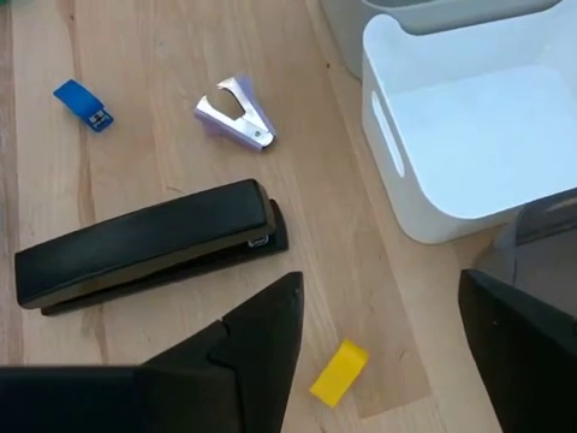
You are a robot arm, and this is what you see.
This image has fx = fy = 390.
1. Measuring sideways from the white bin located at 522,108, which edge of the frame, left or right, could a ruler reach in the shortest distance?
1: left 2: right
2: right
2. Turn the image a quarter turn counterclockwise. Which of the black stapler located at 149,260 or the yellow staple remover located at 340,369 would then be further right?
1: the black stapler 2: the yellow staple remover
2: the yellow staple remover
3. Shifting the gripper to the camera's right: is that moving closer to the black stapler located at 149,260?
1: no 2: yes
1: no
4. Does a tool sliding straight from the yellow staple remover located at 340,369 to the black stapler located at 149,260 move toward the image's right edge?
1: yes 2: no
2: no
